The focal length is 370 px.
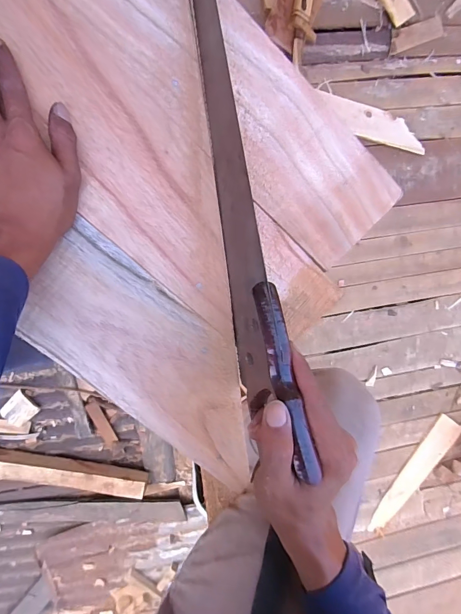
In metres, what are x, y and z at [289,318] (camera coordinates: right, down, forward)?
(0.060, 0.012, 0.377)

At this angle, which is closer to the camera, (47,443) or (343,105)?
(343,105)

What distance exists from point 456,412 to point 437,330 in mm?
317

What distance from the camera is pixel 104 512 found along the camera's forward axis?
1.57 meters

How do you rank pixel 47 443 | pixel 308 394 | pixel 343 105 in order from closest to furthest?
1. pixel 308 394
2. pixel 343 105
3. pixel 47 443

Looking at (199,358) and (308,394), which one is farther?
(199,358)

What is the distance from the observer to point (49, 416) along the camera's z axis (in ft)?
5.12

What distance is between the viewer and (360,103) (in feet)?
3.85

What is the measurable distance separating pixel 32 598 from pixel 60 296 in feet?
6.83

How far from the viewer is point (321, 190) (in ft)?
1.20

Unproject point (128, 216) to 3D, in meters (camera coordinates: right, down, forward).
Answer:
(-0.092, -0.082, 0.330)

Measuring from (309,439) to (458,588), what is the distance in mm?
1692

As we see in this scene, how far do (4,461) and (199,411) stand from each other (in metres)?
1.65

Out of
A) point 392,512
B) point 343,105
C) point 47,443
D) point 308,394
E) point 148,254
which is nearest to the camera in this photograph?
point 308,394

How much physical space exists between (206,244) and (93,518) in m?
1.67

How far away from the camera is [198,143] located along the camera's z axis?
1.112ft

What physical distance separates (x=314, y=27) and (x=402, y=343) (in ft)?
3.52

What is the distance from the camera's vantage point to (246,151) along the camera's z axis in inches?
13.77

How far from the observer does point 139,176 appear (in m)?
0.33

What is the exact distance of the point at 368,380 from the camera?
1.26m

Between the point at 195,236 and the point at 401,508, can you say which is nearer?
the point at 195,236

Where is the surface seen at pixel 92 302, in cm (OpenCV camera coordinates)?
(-12.6, -0.4, 33.3)

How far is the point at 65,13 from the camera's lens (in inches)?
11.90
